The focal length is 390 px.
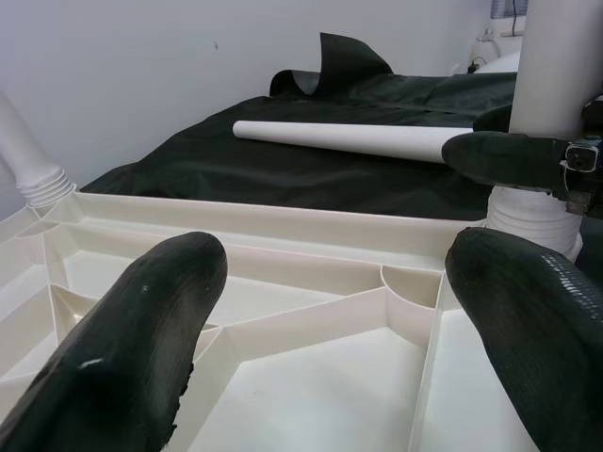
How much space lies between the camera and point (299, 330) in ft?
0.67

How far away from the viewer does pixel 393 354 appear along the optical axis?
0.19 m

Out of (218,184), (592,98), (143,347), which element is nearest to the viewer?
(143,347)

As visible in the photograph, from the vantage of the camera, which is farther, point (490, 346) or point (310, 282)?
point (310, 282)

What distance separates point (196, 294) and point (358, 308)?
0.13 meters

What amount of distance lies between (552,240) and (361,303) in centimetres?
11.5

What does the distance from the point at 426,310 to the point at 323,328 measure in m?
0.06

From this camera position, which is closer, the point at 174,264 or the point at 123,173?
the point at 174,264

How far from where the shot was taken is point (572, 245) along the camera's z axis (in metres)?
0.22

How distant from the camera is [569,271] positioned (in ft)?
0.22

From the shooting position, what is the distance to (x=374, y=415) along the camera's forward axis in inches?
6.67

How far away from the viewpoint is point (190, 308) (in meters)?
0.08

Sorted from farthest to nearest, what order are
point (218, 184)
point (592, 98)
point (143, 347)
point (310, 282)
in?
point (218, 184), point (310, 282), point (592, 98), point (143, 347)

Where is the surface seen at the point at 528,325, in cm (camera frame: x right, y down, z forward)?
(4.2, 1.8, 7.0)

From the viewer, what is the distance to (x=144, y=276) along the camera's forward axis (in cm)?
7.0

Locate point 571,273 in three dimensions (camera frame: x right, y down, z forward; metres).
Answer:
(0.048, 0.009, 0.068)

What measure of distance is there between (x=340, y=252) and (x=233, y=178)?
0.686 ft

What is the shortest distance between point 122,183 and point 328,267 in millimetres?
332

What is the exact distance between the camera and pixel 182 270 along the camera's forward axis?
78 millimetres

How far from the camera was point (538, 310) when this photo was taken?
6.7 cm

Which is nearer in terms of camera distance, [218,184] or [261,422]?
[261,422]

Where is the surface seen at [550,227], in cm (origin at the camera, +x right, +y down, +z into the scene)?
(13.9, 0.1, 21.1)
